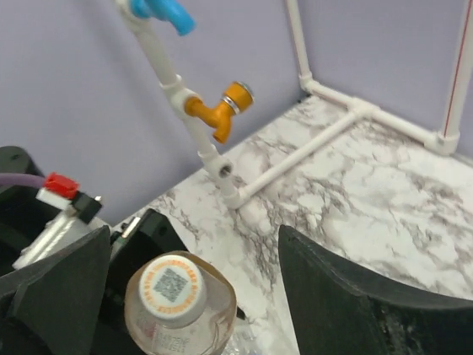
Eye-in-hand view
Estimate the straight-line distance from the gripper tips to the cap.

24 millimeters.

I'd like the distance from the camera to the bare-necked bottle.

144 millimeters.

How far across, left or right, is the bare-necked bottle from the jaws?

6 millimeters left.

